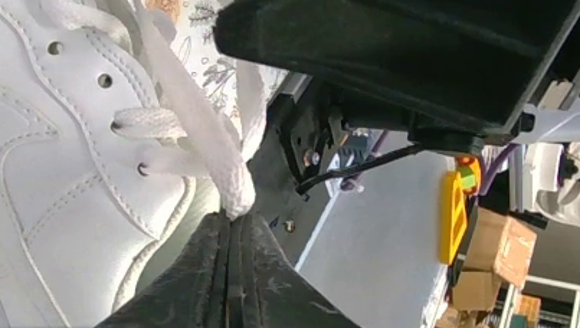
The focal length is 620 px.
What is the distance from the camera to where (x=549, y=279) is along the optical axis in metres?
4.654

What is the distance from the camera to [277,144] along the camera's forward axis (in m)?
0.450

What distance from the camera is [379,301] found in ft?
2.330

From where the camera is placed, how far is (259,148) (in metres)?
0.431

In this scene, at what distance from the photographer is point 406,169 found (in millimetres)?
741

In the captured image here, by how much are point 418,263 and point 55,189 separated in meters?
0.713

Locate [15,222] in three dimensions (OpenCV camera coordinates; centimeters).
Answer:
(-8.1, 1.7, 17.6)

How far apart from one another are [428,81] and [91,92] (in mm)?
91

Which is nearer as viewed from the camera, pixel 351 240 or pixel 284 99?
pixel 284 99

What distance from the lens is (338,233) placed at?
0.577 metres

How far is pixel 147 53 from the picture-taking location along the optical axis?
17.2 centimetres

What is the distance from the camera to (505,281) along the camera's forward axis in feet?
12.124

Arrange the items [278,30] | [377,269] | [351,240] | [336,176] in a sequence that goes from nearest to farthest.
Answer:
[278,30] → [336,176] → [351,240] → [377,269]

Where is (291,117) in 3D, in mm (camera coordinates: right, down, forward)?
(0, -35, 457)

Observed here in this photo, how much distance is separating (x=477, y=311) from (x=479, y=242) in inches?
18.46

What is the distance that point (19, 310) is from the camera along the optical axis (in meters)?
0.195

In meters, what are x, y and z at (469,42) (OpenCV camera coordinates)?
(0.046, -0.031, 0.162)

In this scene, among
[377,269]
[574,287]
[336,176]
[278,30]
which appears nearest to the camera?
[278,30]

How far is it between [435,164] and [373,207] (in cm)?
23.1

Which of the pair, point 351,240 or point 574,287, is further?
point 574,287

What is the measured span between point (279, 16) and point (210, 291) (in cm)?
8.2

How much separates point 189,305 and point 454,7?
0.352 feet
